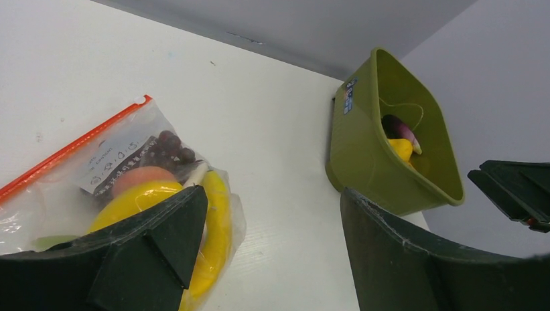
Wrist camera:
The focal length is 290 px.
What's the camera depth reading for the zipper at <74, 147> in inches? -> Around 14.3 inches.
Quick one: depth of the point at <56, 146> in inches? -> Around 14.0 inches.
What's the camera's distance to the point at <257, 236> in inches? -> Around 18.2 inches.
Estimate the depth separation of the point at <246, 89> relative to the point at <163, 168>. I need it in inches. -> Around 10.8 inches.
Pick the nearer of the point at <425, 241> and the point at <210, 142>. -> The point at <425, 241>.
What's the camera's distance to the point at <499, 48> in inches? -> Around 28.4 inches.
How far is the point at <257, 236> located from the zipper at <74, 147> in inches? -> Around 11.0 inches.
